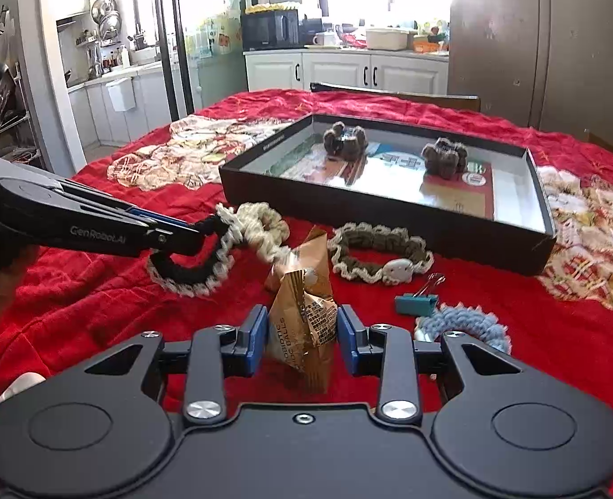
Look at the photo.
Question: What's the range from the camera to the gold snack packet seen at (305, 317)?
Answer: 5.2 inches.

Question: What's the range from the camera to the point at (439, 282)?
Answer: 9.2 inches.

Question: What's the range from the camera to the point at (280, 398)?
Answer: 6.7 inches.

